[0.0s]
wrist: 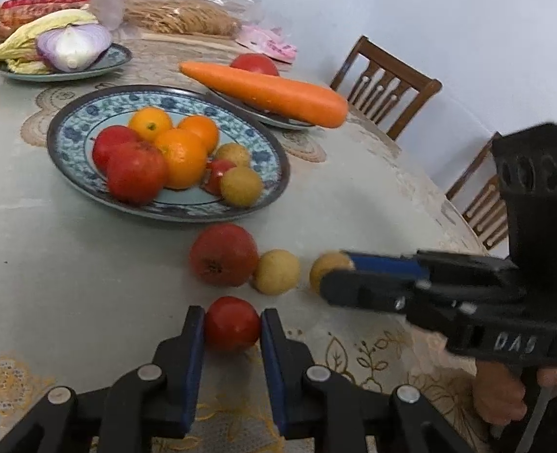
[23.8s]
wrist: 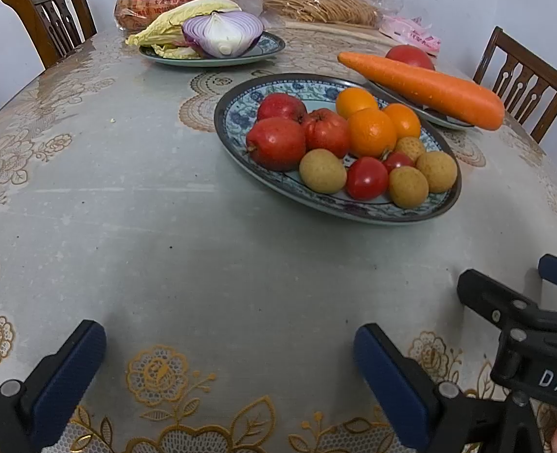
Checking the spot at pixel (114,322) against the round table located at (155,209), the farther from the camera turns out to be the round table located at (155,209).
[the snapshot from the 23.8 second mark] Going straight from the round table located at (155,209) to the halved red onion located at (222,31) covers twenty-two centimetres.
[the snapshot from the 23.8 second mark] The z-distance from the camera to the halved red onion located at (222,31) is twenty-six centimetres.
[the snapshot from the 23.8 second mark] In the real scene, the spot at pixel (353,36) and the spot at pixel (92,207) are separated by fifty-seven centimetres, point to point.
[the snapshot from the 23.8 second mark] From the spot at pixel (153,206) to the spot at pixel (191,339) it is eight centimetres.
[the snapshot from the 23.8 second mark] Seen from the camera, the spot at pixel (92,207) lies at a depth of fourteen centimetres.
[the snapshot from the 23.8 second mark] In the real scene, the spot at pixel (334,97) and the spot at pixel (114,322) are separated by twenty-four centimetres, point to point.
